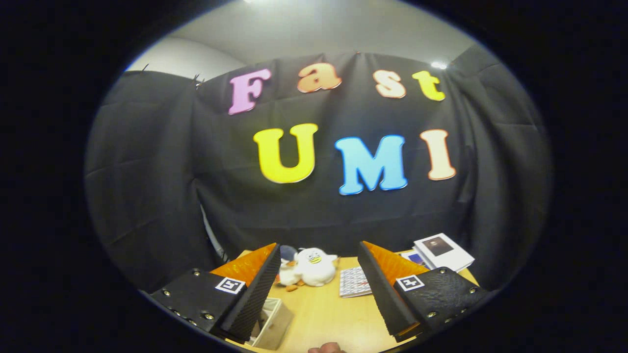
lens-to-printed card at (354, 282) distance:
48 centimetres
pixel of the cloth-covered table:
no cloth-covered table in view
